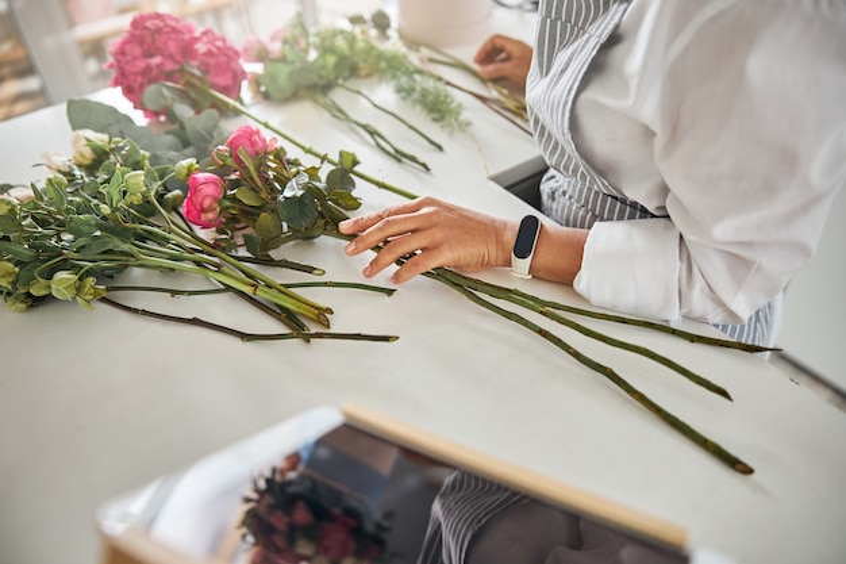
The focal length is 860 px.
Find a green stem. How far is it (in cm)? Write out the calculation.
Position in the image: (615, 319)
Edges: (450, 273), (777, 349)
Size in pixels = sqrt((777 - 450)^2 + (349 - 273)^2) = 336 px
Actual size ≈ 32.8 cm
Depth = focal length * actual size / size in pixels = 860 * 32.8 / 336 = 84.0 cm
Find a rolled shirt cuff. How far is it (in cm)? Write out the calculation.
Position in the image: (633, 268)
Edges: (585, 245), (677, 290)
Size in pixels = sqrt((677 - 585)^2 + (290 - 245)^2) = 102 px
Actual size ≈ 9.7 cm
Depth = focal length * actual size / size in pixels = 860 * 9.7 / 102 = 81.8 cm
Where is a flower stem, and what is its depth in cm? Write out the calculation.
Position in the image: (608, 376)
Edges: (430, 271), (752, 471)
Size in pixels = sqrt((752 - 430)^2 + (471 - 271)^2) = 379 px
Actual size ≈ 31.6 cm
Depth = focal length * actual size / size in pixels = 860 * 31.6 / 379 = 71.7 cm
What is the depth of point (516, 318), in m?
0.808
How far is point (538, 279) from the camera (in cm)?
86.6
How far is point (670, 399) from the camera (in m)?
0.746
